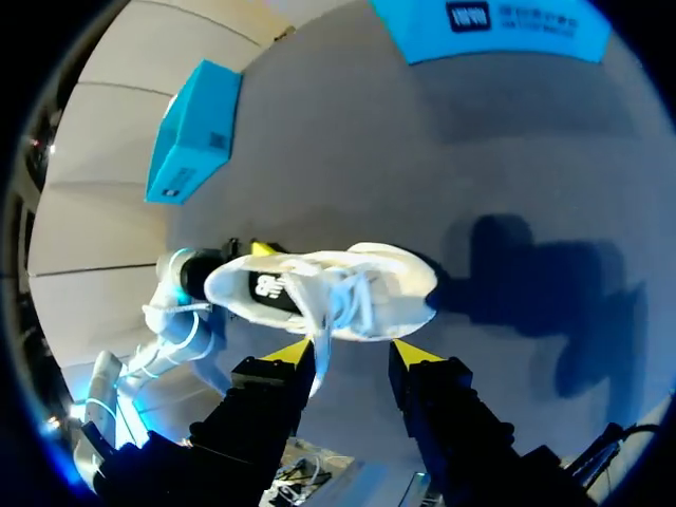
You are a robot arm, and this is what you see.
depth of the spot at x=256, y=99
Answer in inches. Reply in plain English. 14.4 inches, roughly.
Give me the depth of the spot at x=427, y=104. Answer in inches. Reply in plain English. That's 8.4 inches.
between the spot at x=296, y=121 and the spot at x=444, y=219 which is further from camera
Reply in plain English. The spot at x=296, y=121 lies farther out.
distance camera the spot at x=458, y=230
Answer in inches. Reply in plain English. The camera is 8.5 inches from the spot at x=458, y=230.
